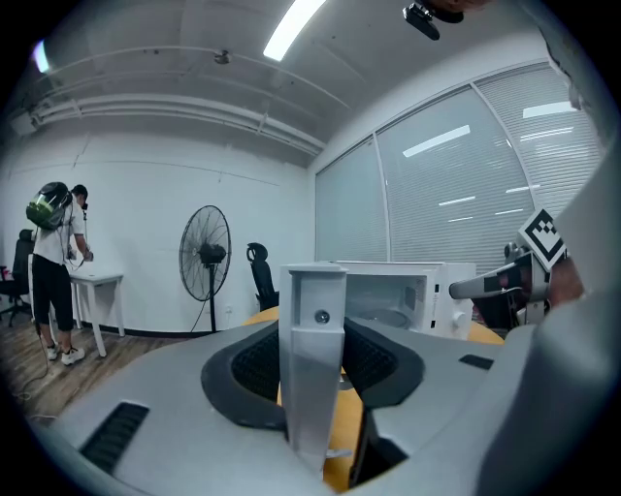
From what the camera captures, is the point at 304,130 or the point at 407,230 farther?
the point at 304,130

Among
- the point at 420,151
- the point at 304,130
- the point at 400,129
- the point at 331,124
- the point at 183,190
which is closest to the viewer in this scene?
the point at 420,151

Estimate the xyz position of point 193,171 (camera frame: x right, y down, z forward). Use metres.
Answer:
(-1.480, -0.959, 1.437)

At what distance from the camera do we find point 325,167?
1.936 meters

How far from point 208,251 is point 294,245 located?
117.8 cm

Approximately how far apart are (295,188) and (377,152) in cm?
131.7

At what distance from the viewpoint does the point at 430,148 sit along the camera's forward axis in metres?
0.834

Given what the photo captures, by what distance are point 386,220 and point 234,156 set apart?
2104 mm

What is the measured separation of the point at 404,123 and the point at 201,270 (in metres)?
2.246

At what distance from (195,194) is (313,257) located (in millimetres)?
1741

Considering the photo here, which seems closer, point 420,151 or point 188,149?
point 420,151

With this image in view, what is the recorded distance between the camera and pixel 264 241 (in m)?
1.845

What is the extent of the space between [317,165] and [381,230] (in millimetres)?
1525

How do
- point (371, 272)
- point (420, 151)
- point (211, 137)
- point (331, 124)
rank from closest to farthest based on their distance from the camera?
point (371, 272) → point (420, 151) → point (211, 137) → point (331, 124)

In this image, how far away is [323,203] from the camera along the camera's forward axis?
1.950 metres

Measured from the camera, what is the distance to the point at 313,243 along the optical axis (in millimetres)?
2047

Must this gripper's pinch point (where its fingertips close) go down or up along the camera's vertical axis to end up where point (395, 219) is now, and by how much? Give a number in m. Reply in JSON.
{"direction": "up", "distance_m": 0.290}

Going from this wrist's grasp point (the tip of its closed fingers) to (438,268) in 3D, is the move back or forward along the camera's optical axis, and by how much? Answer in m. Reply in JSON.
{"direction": "forward", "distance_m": 0.208}

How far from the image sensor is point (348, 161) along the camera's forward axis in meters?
1.592

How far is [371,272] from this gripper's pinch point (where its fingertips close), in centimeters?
31.7

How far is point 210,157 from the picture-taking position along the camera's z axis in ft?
5.096

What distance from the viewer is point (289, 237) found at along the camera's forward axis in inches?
79.63

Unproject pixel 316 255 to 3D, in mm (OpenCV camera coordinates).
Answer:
(81, 106, 1983)

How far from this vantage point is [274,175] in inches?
80.17

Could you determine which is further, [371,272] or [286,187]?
[286,187]

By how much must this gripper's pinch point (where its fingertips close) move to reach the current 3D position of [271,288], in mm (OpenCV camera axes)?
(-330, 278, 1034)

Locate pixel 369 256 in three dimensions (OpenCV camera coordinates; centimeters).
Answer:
(54.3, 8.1, 130.9)
